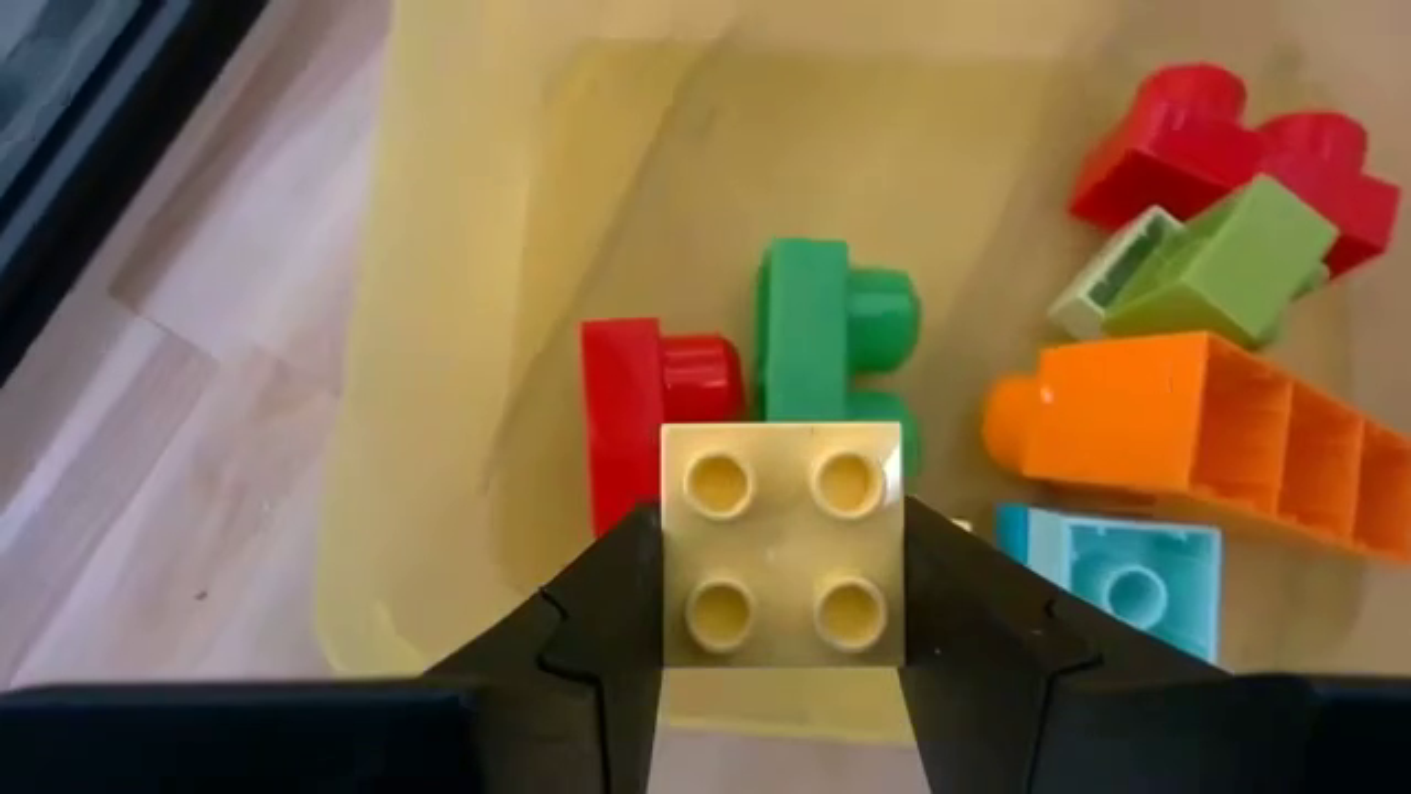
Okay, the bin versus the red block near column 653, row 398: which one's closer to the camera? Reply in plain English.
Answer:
It's the red block.
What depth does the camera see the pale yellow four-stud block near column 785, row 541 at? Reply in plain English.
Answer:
Roughly 9.2 cm from the viewpoint.
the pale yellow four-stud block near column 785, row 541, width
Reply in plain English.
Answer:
Around 3.1 cm across.
